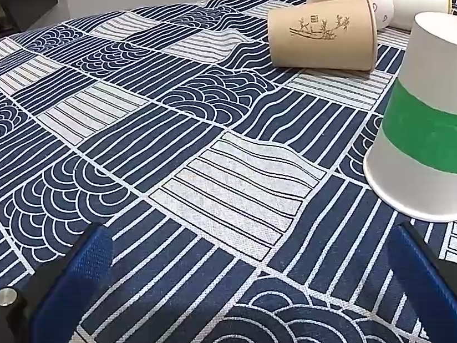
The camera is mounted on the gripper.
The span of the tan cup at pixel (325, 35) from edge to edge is 0.055 meters.
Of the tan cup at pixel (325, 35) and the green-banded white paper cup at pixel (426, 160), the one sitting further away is the tan cup.
